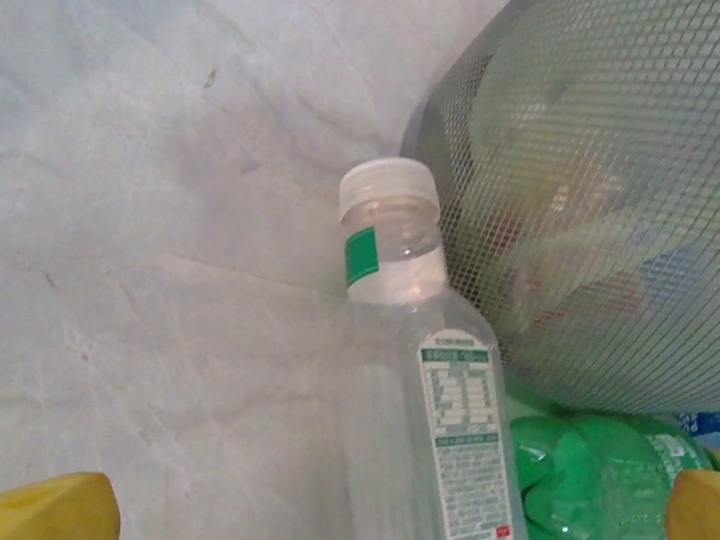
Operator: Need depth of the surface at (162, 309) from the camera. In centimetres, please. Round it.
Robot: Around 20 centimetres.
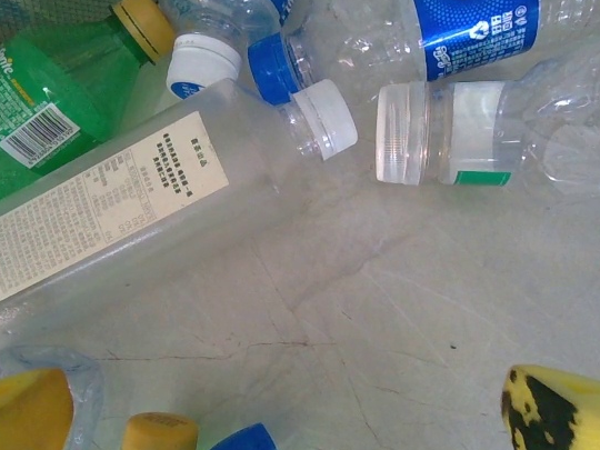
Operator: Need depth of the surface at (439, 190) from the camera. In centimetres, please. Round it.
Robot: Around 20 centimetres.
